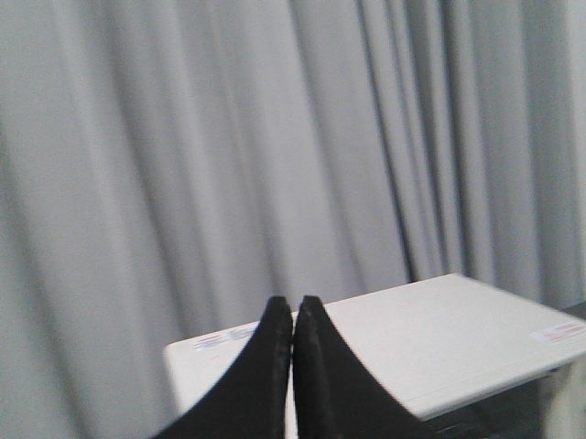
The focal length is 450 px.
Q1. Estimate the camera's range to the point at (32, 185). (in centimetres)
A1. 55.1 centimetres

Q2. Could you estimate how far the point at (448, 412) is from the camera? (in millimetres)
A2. 317 millimetres

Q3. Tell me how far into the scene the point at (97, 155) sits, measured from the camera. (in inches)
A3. 21.1 inches

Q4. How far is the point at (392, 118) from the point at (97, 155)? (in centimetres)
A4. 42.3 centimetres

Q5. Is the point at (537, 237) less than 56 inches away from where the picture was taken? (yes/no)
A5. yes

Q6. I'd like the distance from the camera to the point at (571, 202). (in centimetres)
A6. 84.5 centimetres

